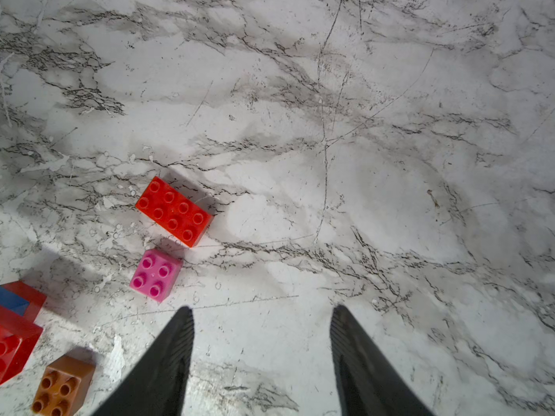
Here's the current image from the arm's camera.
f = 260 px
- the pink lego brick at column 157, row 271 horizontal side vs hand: left
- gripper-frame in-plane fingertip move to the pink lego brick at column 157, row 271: left 9.5 cm and down 8.6 cm
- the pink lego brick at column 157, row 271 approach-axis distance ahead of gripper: 10.6 cm
